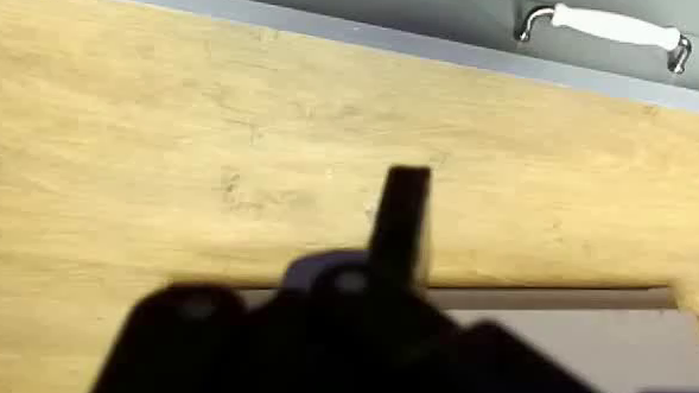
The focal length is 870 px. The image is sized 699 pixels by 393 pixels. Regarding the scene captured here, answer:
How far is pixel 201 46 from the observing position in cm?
58.6

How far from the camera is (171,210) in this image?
0.67 m

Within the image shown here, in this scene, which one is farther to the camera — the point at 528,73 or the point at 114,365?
the point at 528,73

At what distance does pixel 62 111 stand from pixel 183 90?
8.1 centimetres

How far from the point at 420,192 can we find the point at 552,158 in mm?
518

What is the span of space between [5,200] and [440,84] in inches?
12.51

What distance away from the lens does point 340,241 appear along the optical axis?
27.09 inches

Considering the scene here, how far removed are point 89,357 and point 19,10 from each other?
1.021 feet

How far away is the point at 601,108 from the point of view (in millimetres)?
617

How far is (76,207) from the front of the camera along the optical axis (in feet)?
2.18

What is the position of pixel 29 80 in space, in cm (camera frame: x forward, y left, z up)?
(60.1, 20.5, 7.7)

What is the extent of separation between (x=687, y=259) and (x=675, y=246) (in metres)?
0.02

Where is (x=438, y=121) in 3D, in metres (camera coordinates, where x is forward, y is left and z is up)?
(0.622, -0.064, 0.054)

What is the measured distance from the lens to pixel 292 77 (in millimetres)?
600

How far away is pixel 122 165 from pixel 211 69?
0.337 feet

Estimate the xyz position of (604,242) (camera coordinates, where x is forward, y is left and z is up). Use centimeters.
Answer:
(69.2, -20.7, -3.8)

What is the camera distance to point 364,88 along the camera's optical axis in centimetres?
60.5

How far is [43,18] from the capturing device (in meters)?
0.57

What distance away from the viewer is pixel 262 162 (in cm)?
64.1

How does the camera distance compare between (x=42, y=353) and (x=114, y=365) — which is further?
(x=42, y=353)

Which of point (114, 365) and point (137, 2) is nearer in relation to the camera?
point (114, 365)
